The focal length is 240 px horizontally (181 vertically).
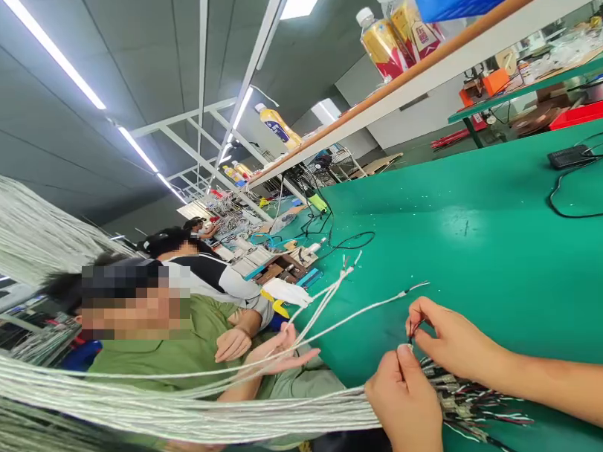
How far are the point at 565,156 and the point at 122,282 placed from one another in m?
1.184

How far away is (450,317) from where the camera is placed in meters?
0.274

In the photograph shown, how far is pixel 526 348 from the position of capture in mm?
539

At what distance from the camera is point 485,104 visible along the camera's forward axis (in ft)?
5.564

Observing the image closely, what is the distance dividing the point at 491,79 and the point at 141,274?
2798 millimetres

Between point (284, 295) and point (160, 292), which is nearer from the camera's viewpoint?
point (284, 295)

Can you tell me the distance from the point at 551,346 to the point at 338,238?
725 millimetres

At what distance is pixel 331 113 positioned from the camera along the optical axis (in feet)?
1.627

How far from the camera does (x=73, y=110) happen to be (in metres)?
2.583

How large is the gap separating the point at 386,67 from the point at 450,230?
51.0 centimetres

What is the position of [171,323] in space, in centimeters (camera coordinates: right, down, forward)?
(-35.2, 36.0, 77.2)

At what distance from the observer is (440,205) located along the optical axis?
26.65 inches

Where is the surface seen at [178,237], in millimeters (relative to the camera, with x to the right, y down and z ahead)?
(-602, 67, 1344)

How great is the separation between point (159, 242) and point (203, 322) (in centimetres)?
73.6

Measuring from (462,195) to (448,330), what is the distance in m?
0.583

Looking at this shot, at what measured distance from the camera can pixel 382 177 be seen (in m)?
1.315

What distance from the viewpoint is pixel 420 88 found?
28.8cm

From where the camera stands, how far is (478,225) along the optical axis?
0.511m

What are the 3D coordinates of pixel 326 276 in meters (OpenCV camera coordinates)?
(0.087, 0.204, 0.736)
